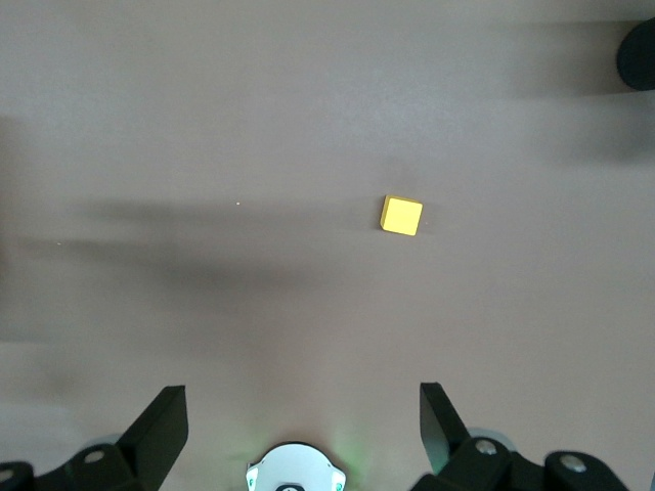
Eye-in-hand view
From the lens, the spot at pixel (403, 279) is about 66 cm away.
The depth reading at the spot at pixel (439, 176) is 62 cm.
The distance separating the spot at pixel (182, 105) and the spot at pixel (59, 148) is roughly 21 cm.
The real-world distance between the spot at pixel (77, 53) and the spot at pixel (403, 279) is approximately 62 cm.
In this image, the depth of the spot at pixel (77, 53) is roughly 59 cm.
